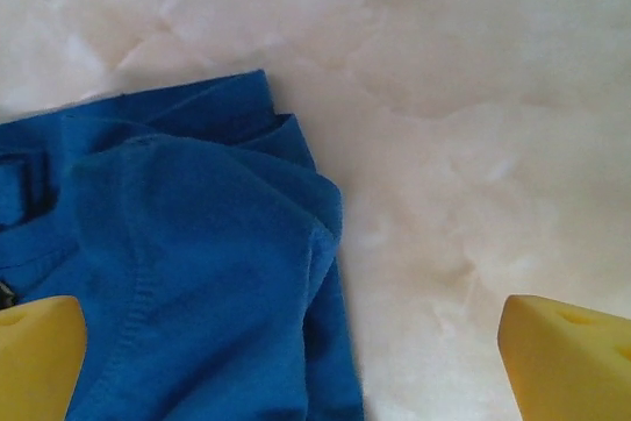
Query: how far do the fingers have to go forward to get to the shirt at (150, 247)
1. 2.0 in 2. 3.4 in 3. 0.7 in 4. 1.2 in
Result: 4
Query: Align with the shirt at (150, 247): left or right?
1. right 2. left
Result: 2
